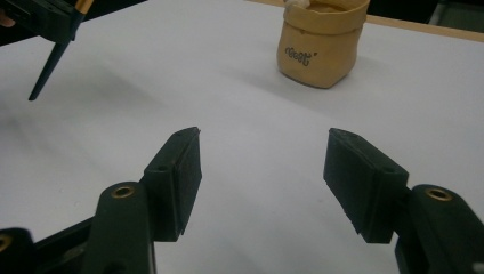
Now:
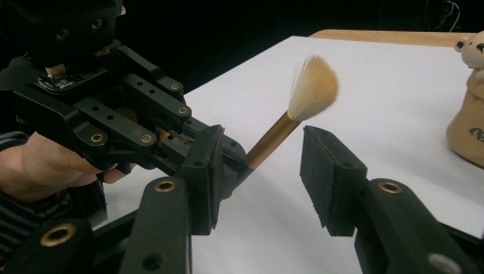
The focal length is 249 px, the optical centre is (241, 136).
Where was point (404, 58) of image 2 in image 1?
[268, 14]
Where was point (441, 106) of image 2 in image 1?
hidden
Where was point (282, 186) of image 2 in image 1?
[153, 98]
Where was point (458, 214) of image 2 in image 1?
[273, 105]
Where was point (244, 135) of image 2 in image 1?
[124, 64]
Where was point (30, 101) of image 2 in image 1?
out of view
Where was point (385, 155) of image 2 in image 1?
[238, 75]
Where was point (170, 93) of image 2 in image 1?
moved
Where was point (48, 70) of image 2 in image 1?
out of view
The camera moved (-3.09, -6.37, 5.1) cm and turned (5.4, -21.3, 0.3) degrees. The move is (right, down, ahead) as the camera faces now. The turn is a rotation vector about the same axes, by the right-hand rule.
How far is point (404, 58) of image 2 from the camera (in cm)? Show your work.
Match in image 1: (268, 14)
Lens distortion: small
With the camera's turn undone = (268, 14) rotated by (-5.4, 21.3, -0.3) degrees = (366, 30)
Parallax in x = 366 - 404 = -38 px
Pixels from centre = 366 - 241 = 125 px
Depth = (focal length * move right - pixels from centre * move ahead) / parallax = (249 * (-3.09) - 125 * 5.1) / (-38) = (-769.41 - 637.5) / (-38) = -1406.91 / (-38) = 37.0 cm
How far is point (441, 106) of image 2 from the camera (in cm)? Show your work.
Match in image 1: hidden, so can't triangulate
Estimated depth ~ 26.0 cm
